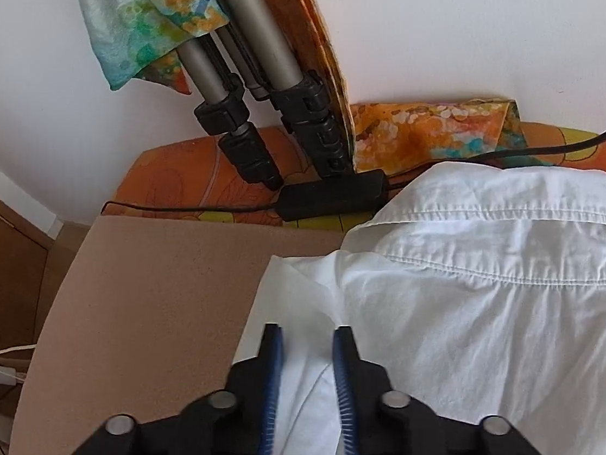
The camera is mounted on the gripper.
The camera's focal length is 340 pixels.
- Planning a pinch grasp on the black power adapter: how wide is it (cm)? Leave out the unit.
= 2.3
- Please tell me whether the collar or the orange patterned cloth is farther from the camera.
= orange patterned cloth
- Can you estimate how far the collar located at (x=511, y=239) is from the black power adapter located at (x=332, y=198) (cm)? Leave out the unit.
= 10.2
